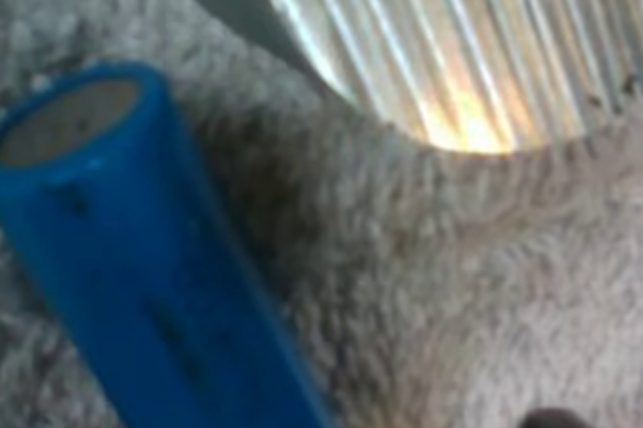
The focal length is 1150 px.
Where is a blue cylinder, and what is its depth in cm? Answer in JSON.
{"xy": [89, 176], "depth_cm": 8.8}
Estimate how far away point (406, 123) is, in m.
0.086
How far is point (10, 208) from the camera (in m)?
0.091
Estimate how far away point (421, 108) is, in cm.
8.6
